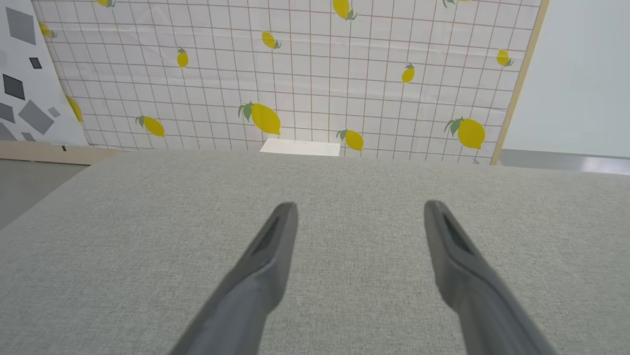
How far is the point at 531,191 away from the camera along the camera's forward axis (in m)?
0.347

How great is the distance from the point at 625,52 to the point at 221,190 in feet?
4.038

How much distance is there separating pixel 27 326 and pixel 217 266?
0.129 m

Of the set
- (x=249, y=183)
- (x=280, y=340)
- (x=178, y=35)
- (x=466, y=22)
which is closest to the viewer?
(x=280, y=340)

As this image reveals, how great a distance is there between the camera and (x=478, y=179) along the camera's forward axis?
373 millimetres

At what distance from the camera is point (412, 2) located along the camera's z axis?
2.427 feet

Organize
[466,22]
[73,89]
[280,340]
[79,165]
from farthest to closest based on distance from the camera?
[79,165] → [73,89] → [466,22] → [280,340]

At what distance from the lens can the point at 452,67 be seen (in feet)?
2.625

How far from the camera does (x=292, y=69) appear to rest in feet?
2.814

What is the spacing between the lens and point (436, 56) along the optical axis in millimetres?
791

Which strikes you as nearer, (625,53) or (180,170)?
(180,170)

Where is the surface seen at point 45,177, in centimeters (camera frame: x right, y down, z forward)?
(-88.1, -0.1, 110.3)

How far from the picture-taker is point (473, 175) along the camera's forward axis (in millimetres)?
383

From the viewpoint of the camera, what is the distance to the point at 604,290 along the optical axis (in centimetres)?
22.0

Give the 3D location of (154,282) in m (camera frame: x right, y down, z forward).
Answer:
(-0.121, 0.079, 0.249)

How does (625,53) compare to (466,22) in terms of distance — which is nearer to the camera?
(466,22)

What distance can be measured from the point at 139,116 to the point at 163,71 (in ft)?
0.577

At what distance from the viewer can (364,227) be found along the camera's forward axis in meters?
0.292

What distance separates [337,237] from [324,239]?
11 millimetres

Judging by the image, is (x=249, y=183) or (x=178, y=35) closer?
(x=249, y=183)

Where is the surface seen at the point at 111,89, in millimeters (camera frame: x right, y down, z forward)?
(-576, -249, 958)

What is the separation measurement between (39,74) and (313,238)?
109.0 cm

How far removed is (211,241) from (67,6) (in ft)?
2.994
